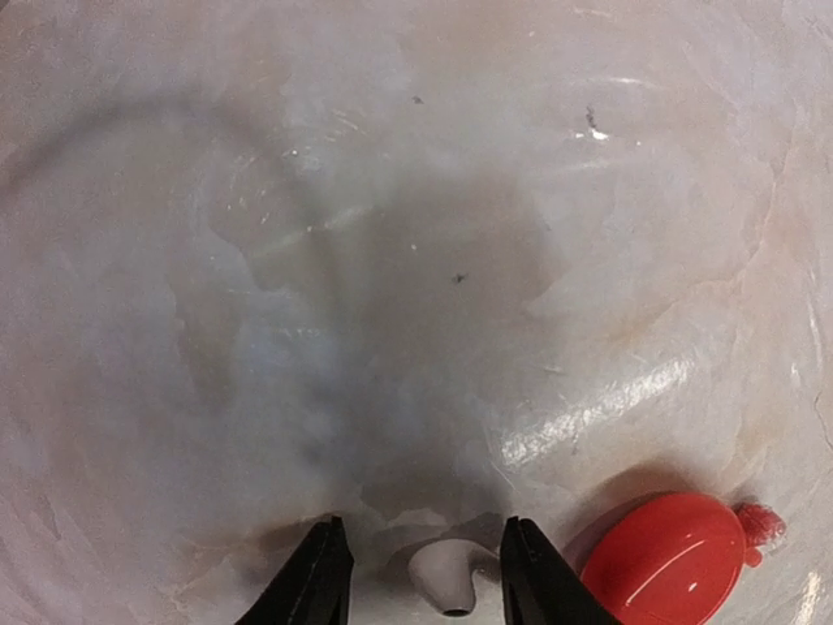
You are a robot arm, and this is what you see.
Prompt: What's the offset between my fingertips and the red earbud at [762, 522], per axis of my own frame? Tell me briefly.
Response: 9.7cm right, 0.9cm down and 0.3cm back in the hand's frame.

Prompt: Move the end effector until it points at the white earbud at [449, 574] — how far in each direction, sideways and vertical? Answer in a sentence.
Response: I'd say 0.6cm right and 0.9cm down.

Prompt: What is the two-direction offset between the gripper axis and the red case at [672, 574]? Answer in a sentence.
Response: Shift it 5.9cm right and 0.6cm down.

